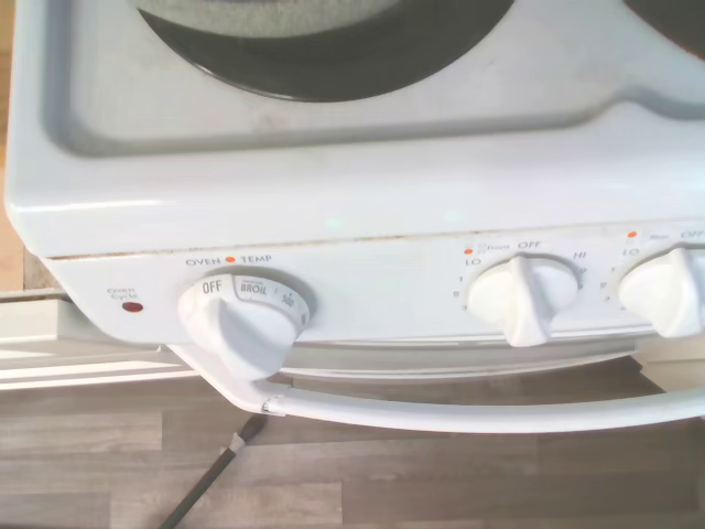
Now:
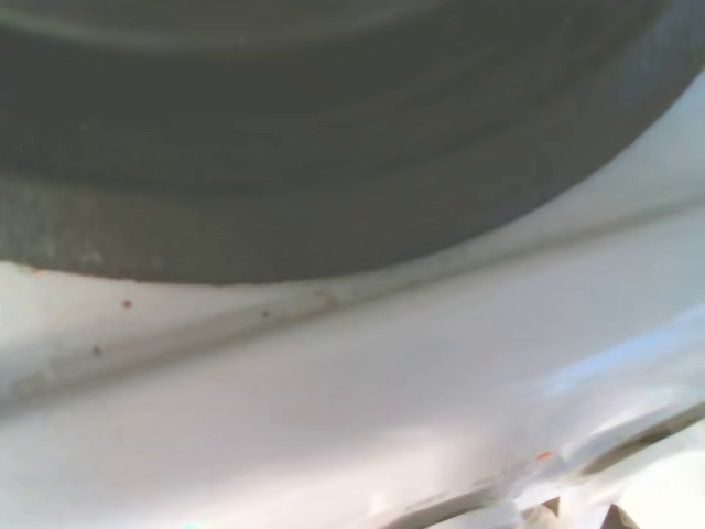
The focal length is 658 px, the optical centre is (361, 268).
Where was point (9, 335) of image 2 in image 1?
out of view
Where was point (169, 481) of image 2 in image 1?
out of view
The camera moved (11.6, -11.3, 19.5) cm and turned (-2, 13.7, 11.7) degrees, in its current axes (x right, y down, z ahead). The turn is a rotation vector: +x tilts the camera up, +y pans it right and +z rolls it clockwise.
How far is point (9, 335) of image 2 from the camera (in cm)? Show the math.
Same point in image 1: out of view, so can't triangulate
Depth by eye ≈ 9.9 cm
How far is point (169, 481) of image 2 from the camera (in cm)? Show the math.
Same point in image 1: out of view, so can't triangulate
Depth by eye ≈ 9.6 cm
